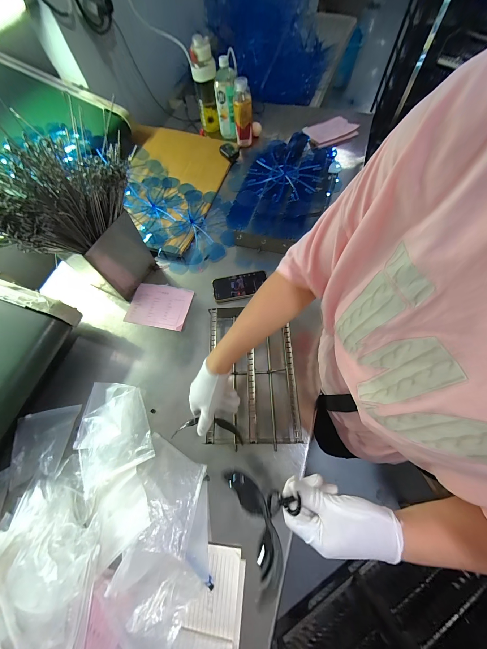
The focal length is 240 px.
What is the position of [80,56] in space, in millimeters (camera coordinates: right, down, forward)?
(-569, -936, 837)

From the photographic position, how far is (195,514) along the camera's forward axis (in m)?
0.47

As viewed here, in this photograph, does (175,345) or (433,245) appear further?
(175,345)

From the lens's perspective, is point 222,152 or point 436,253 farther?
point 222,152

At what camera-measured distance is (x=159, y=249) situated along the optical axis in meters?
0.75

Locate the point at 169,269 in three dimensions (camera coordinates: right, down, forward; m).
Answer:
(-0.234, -0.173, 0.758)

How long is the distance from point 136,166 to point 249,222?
0.52 metres

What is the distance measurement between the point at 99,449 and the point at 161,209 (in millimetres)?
716

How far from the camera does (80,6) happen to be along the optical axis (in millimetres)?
770

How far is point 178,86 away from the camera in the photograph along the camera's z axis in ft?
3.99

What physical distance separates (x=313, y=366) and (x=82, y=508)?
56.1cm

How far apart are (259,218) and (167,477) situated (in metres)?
0.66

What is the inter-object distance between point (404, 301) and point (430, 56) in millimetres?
1132

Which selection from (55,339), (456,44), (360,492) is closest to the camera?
(55,339)

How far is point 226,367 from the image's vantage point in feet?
1.31

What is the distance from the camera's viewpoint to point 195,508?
0.47 m

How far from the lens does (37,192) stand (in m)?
0.34

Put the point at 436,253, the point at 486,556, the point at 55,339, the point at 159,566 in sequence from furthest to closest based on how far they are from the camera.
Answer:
the point at 55,339, the point at 159,566, the point at 486,556, the point at 436,253

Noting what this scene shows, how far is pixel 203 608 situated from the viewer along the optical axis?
16.12 inches

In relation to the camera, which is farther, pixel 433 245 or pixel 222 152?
pixel 222 152

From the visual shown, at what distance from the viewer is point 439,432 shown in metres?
0.24

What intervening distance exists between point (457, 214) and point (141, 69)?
136.5 centimetres

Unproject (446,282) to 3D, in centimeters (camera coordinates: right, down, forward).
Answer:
(17.4, -3.6, 20.6)
